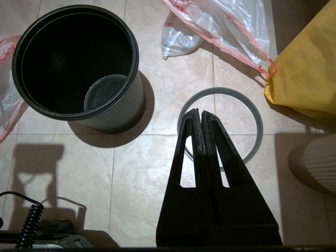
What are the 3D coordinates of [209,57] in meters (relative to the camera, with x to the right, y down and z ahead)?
(0.132, -0.221, 0.715)

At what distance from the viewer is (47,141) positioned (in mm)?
696

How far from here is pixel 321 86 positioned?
0.49 meters

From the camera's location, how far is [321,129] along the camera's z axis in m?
0.64

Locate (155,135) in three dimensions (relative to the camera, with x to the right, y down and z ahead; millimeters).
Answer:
(-36, 30, 672)

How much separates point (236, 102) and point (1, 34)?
807mm

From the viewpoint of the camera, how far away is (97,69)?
0.68m

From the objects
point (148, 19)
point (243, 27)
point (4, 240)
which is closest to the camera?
point (4, 240)

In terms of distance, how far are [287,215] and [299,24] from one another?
1.978 ft

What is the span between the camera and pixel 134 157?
26.07 inches

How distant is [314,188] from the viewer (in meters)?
0.59

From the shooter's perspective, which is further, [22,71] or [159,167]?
[159,167]

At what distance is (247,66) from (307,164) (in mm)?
342

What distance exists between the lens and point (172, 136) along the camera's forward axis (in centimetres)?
66.8

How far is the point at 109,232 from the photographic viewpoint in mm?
618

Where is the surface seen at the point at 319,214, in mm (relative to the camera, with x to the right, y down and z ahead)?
(418, 244, 587)

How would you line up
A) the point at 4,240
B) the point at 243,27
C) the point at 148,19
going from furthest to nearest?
1. the point at 148,19
2. the point at 243,27
3. the point at 4,240

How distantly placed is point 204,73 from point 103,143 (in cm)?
37.9

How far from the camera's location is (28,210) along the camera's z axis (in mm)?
652

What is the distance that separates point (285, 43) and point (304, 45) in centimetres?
23.2

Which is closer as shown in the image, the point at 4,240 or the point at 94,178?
the point at 4,240

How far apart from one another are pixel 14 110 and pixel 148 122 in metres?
0.42
